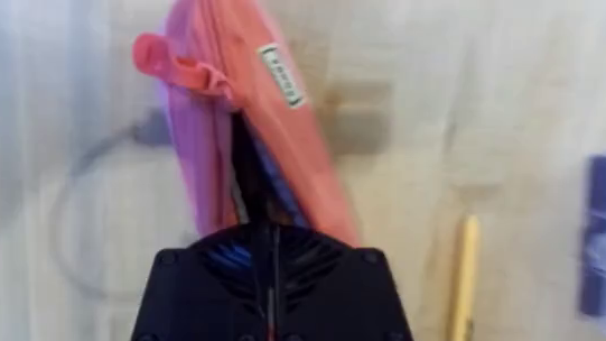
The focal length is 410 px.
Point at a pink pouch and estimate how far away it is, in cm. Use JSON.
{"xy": [218, 60], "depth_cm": 19.3}
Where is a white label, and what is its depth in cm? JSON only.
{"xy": [270, 55], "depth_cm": 21.4}
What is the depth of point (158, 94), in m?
0.26
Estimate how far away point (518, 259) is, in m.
0.31
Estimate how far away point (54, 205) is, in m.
0.28
